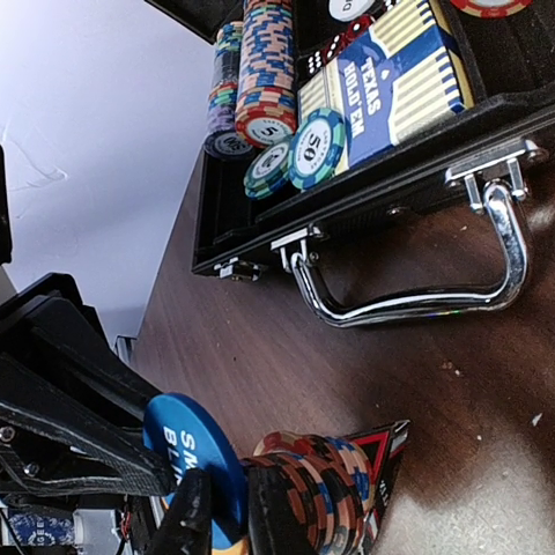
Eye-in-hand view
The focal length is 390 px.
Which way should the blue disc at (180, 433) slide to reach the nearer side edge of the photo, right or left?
left
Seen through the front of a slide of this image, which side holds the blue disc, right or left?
left
